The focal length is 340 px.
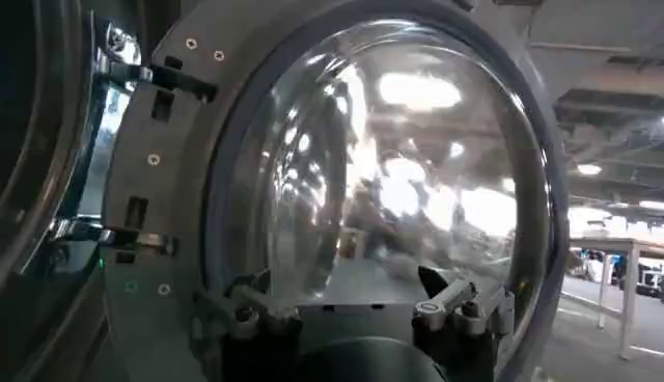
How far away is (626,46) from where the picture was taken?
4153 millimetres
